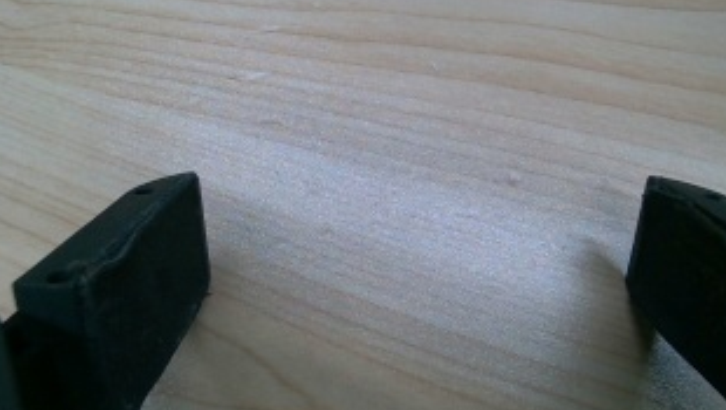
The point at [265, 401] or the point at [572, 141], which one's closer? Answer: the point at [265, 401]
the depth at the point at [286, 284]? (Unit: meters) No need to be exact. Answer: approximately 0.10 metres
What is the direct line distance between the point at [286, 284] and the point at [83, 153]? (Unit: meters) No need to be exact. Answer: approximately 0.06 metres
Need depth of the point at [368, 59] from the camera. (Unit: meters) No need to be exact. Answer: approximately 0.12 metres
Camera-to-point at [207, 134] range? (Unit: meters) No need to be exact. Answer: approximately 0.12 metres
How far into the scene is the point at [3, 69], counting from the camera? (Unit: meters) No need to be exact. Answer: approximately 0.12 metres
